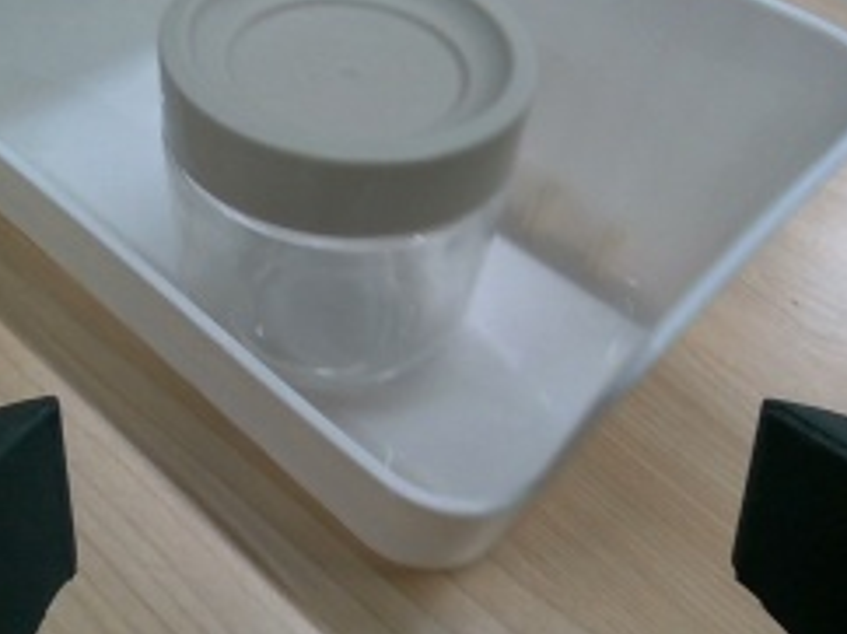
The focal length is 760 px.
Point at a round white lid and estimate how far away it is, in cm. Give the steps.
Pixel: (348, 75)
Edges: (166, 101), (526, 101)
Apparent size = 526 − 166 = 360 px
Physical size ≈ 7.1 cm
Distance = focal length × physical size ÷ apparent size = 760 × 7.1 ÷ 360 = 15.0 cm
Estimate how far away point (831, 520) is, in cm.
8.0
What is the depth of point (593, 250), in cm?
24.3
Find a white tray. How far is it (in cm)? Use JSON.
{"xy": [708, 99], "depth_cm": 19.9}
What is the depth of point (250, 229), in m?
0.157
